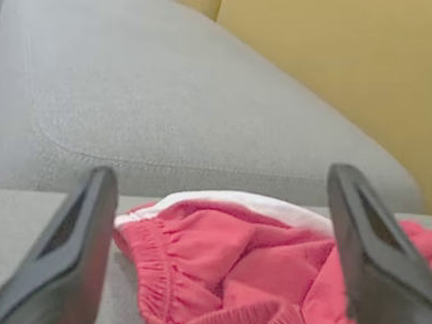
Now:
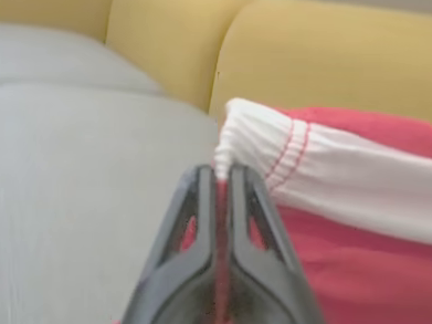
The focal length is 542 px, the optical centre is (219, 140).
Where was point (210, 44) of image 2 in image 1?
out of view
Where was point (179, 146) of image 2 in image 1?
[178, 28]
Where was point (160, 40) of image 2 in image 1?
out of view
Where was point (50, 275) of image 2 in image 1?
[59, 74]
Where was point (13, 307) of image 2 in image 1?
[31, 89]
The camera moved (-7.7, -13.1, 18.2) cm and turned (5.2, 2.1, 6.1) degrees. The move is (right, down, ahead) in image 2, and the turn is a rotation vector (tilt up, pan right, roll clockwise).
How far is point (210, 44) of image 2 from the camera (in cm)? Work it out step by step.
In image 1: out of view, so can't triangulate
Depth by eye ≈ 153.9 cm
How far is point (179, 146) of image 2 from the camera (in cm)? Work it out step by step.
In image 1: (178, 28)
Lens distortion: small
With the camera's turn undone = (178, 28) rotated by (-5.2, -2.1, -6.1) degrees = (150, 84)
Disparity in y = 84 − 146 = -62 px
Pixels from centre = 84 − 140 = -56 px
Depth = (focal length × move down − pixels from centre × move ahead) ÷ disparity = (542 × (-13.1) − (-56) × 18.2) ÷ (-62) = (-7100.2 − (-1019.2)) ÷ (-62) = -6081 ÷ (-62) = 98.1 cm
